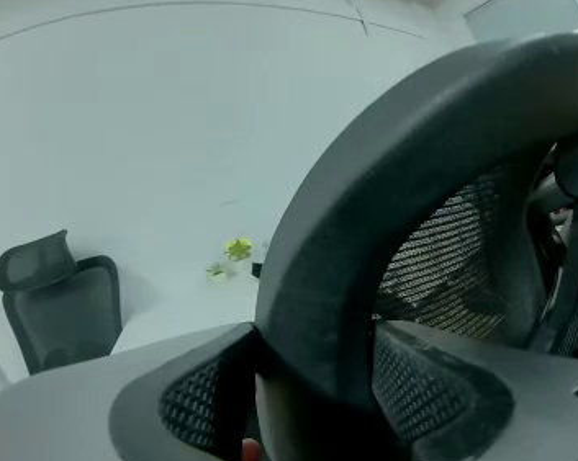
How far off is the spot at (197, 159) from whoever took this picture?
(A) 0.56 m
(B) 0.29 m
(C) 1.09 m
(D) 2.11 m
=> C
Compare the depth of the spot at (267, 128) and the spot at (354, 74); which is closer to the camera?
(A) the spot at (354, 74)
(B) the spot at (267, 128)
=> B
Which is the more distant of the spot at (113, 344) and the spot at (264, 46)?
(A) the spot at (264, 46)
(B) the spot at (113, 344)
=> A
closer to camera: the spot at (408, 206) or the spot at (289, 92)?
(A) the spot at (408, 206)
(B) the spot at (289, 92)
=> A
